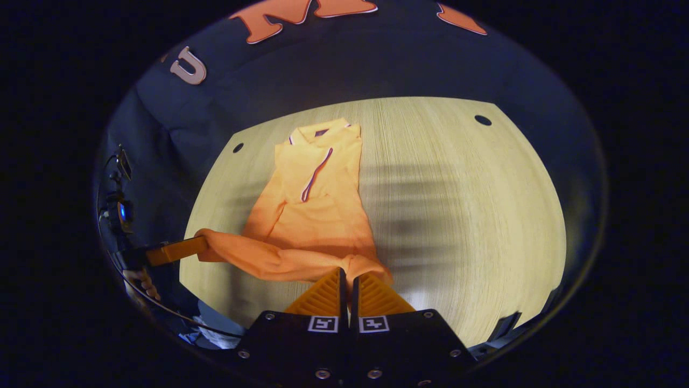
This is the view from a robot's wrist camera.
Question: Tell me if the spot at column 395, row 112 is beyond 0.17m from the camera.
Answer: yes

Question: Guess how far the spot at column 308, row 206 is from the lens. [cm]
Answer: 31cm

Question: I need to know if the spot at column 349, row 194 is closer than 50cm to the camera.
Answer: yes

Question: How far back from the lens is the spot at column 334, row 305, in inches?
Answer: 3in

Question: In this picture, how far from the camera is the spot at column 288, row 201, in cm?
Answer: 33cm

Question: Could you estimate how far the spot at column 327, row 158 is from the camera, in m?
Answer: 0.37m

